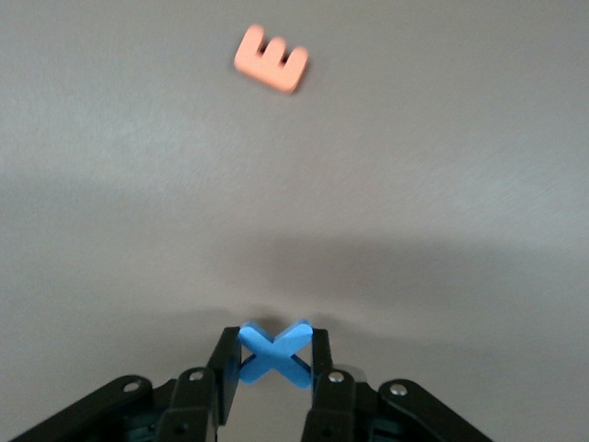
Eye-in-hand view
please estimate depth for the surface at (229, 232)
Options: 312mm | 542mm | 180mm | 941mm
180mm
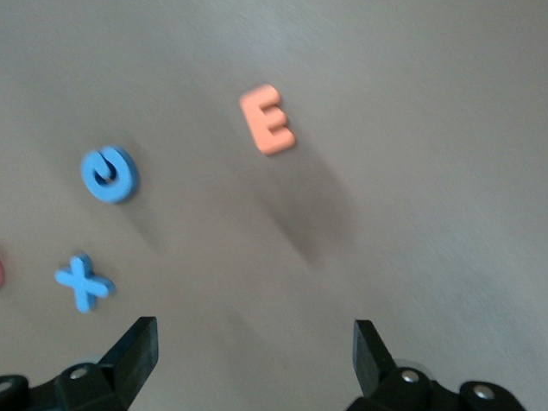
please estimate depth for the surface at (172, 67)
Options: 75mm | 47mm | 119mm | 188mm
188mm
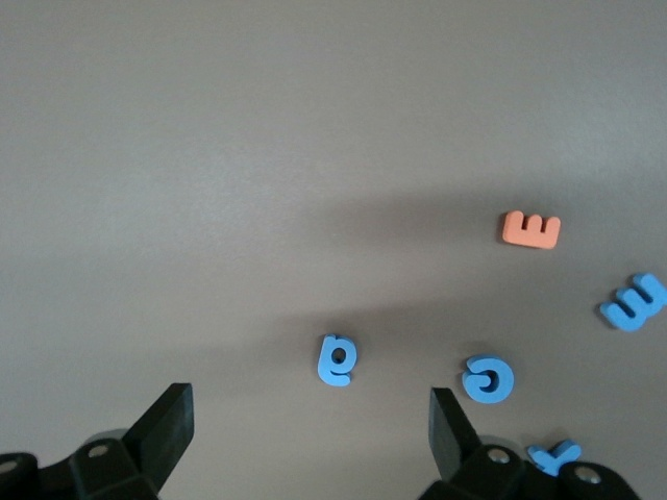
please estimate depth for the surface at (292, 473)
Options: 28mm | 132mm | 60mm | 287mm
287mm
